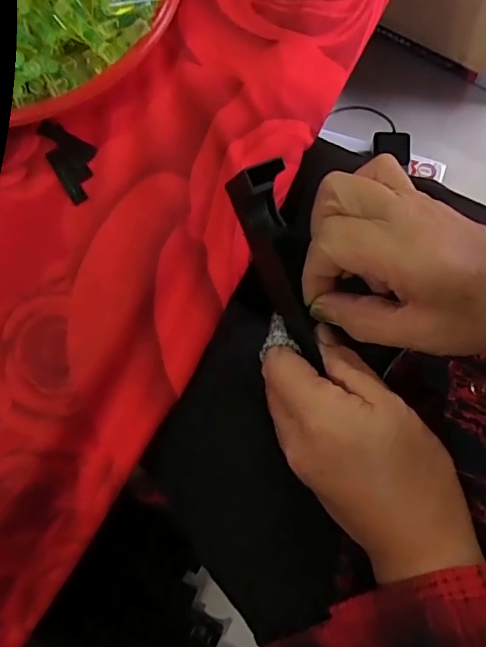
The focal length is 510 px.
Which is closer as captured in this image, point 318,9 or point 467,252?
point 467,252

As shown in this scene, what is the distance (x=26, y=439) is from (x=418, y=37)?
872mm

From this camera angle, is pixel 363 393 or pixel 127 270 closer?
pixel 363 393

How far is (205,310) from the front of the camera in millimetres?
341

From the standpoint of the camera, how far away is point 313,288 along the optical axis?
26.5 centimetres

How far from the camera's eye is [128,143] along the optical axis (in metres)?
0.35

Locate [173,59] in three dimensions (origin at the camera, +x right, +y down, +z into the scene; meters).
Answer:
(-0.050, -0.189, 0.365)

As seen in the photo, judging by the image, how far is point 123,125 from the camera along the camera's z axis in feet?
1.18

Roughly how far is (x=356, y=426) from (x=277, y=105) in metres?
0.24

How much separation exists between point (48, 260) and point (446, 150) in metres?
0.84

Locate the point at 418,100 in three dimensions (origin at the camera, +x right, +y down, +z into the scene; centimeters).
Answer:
(33.0, -42.1, 96.3)

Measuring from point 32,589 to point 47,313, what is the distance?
175 millimetres

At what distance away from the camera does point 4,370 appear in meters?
0.32

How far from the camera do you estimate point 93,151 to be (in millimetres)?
355

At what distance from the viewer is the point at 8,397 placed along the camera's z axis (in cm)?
31.6

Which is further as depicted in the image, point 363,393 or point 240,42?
point 240,42

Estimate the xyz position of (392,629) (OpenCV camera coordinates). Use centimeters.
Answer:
(7.0, 14.4, 24.0)

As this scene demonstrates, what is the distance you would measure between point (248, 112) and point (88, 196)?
4.92 inches

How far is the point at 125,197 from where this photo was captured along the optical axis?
0.34m

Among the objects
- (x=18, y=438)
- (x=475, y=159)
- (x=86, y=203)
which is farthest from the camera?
(x=475, y=159)

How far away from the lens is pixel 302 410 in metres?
0.25

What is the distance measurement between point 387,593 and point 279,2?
39.0 cm

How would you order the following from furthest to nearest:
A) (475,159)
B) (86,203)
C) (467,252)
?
(475,159), (86,203), (467,252)
